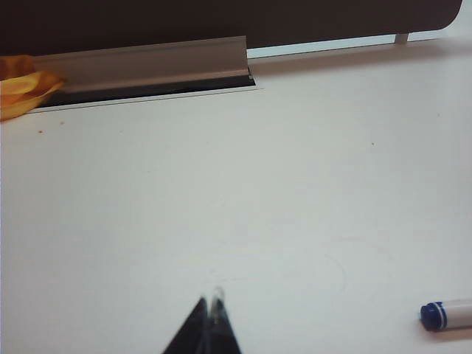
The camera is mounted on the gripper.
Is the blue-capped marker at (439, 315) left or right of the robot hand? Right.
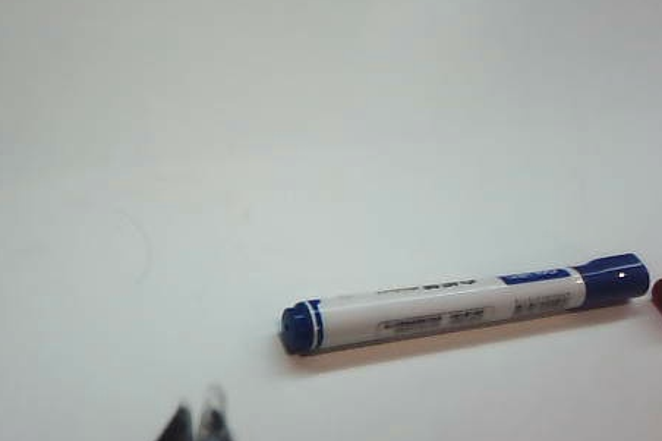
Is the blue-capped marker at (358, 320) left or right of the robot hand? Right.
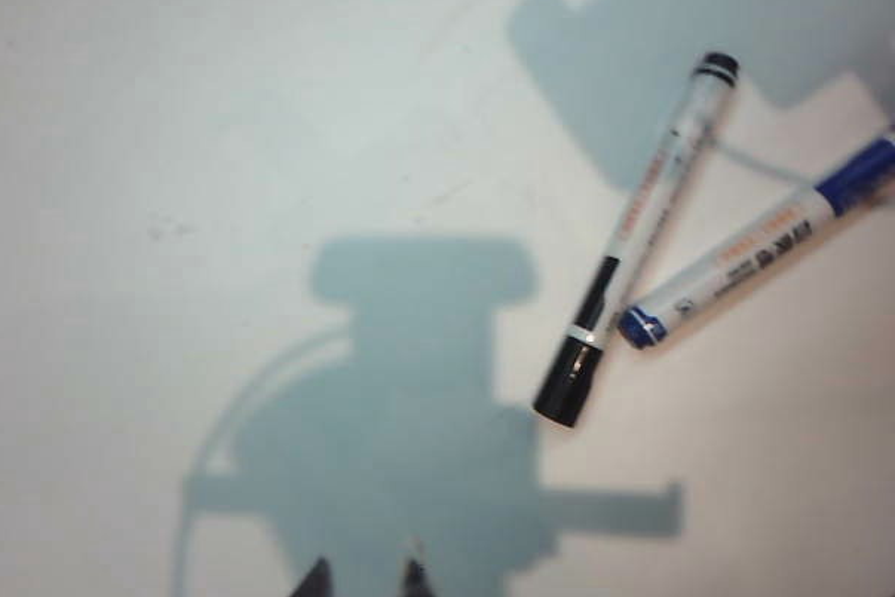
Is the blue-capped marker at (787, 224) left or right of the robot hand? Right.
